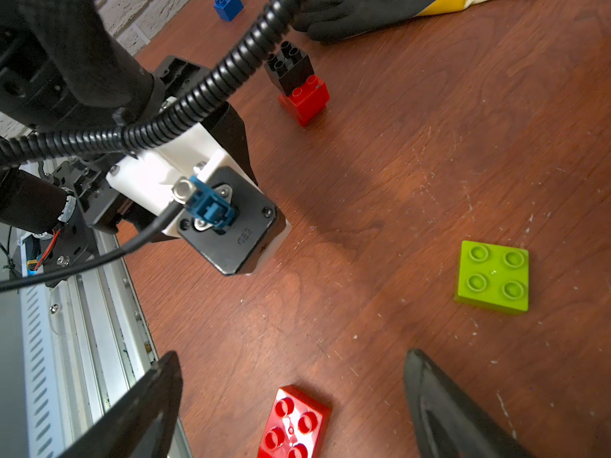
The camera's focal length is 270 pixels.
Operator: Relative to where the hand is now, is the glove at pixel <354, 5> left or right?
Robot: Hmm, right.
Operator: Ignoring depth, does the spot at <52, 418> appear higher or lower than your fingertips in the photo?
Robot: In the photo, the spot at <52, 418> appears lower than the fingertips.
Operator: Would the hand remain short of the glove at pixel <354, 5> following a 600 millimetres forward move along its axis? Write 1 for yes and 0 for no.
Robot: 0
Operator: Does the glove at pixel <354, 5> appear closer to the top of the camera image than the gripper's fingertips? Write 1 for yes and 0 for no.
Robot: 1.
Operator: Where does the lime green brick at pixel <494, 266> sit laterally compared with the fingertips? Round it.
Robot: For the lime green brick at pixel <494, 266>: 11 centimetres to the right.
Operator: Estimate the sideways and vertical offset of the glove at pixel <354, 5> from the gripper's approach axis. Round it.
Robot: To line the gripper up with the glove at pixel <354, 5> in its own frame, it should move 6 centimetres to the right and 14 centimetres up.
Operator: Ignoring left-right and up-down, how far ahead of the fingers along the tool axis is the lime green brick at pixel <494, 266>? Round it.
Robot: 6 centimetres along the approach axis.
